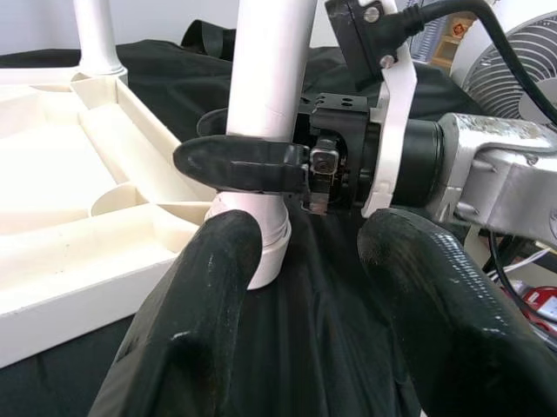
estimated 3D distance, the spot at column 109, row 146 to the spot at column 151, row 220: 12.9 centimeters
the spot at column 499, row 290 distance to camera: 6.1 centimeters
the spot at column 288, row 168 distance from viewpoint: 15.8 centimeters
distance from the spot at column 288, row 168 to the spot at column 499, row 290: 10.8 centimeters
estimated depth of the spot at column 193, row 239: 7.9 centimeters
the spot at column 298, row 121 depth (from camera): 17.7 centimeters
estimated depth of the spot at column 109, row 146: 27.4 centimeters
